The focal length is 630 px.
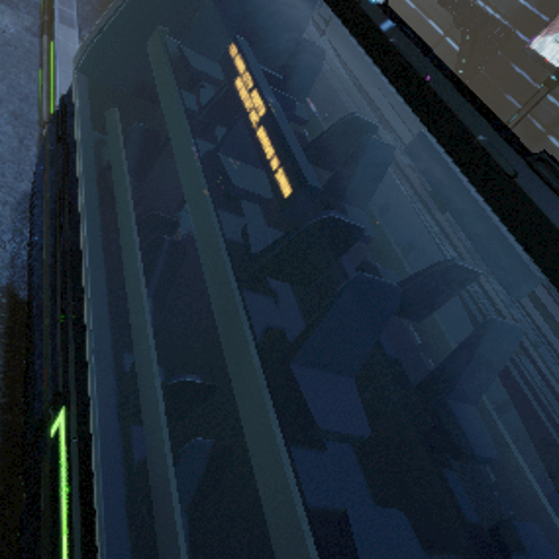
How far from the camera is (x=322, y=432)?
369cm

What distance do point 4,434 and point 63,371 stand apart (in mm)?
2800

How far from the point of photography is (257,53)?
8213 millimetres

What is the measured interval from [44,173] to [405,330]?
6.91 meters

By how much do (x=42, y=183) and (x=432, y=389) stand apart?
5.57 metres

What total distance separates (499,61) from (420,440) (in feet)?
76.9

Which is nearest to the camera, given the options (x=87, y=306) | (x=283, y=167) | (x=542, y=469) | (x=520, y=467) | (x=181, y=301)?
(x=283, y=167)

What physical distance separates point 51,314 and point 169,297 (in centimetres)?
146

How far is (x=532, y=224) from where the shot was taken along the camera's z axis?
3491 millimetres

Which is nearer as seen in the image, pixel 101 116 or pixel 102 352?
pixel 102 352

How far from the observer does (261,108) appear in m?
4.19

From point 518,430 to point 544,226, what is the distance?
424 inches

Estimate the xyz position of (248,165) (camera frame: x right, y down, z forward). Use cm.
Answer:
(-29, -101, 535)

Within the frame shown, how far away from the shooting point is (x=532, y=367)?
52.1 feet

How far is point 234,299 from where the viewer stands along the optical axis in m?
4.01

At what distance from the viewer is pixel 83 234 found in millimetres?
5754

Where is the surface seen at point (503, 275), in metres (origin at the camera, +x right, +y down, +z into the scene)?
(1.68, -0.08, 5.14)

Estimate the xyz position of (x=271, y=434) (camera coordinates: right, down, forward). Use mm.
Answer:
(-69, 779, 3451)

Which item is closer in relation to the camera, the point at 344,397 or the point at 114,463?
the point at 344,397

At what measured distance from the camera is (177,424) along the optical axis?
19.6ft

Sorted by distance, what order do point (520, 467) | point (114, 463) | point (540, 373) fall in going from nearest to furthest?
point (114, 463), point (520, 467), point (540, 373)

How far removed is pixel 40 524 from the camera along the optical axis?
16.6 feet
